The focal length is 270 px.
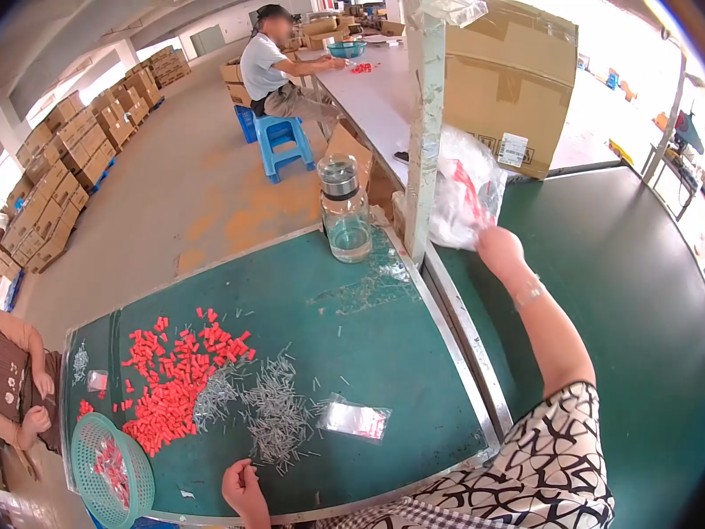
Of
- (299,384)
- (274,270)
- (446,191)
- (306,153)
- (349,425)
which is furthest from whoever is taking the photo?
(306,153)

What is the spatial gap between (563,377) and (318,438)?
0.387m

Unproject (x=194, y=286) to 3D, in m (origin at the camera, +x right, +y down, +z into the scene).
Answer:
(-0.390, 0.051, 0.587)

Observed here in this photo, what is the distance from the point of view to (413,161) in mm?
378

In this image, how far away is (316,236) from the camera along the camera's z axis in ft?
2.055

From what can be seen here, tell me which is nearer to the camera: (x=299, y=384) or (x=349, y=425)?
(x=349, y=425)

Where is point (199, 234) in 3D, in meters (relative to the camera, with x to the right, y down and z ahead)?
(-1.161, -0.242, 1.820)

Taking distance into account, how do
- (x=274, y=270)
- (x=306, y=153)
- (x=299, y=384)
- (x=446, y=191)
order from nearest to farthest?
1. (x=299, y=384)
2. (x=446, y=191)
3. (x=274, y=270)
4. (x=306, y=153)

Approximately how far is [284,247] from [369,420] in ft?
1.361

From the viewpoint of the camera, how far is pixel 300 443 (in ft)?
1.211

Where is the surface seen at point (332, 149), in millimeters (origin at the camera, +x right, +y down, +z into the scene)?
(-91, -539, 1187)

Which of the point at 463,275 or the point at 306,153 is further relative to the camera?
the point at 306,153

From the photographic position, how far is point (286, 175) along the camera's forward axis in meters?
1.948

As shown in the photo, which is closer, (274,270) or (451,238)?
(451,238)

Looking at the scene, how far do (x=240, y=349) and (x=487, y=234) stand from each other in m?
0.509

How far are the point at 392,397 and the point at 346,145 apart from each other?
0.995m

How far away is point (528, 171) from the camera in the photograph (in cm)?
66.2

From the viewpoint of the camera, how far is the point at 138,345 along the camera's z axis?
19.28 inches

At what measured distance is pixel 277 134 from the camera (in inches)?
71.80

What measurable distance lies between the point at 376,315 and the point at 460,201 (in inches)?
10.43

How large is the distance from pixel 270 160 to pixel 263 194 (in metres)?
0.270

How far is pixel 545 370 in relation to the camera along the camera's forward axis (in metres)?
0.302

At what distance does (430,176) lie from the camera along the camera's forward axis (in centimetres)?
38.1
